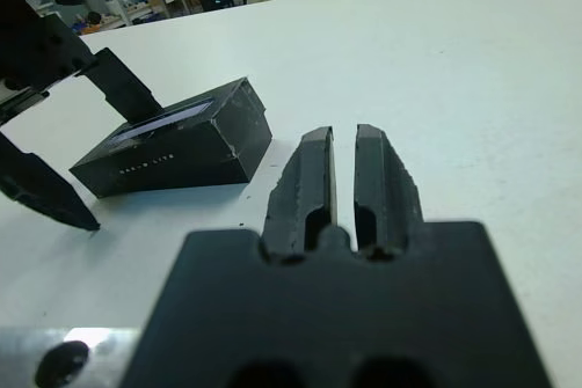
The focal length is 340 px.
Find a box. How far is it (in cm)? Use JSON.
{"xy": [181, 161], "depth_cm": 21.3}
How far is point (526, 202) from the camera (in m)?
0.163
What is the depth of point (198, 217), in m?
0.199
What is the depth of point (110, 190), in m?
0.235
